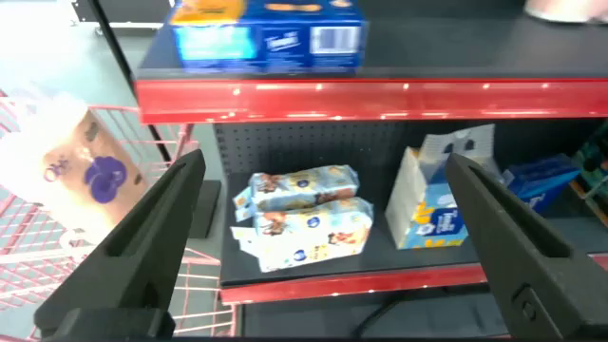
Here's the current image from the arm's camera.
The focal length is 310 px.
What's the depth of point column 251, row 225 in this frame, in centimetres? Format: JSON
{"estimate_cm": 67.9}

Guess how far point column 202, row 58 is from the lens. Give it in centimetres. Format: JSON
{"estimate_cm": 27.5}

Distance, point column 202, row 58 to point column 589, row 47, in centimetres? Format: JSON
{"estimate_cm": 43.5}

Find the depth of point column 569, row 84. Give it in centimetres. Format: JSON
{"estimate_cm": 32.0}

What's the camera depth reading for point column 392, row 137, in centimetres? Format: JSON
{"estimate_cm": 74.5}

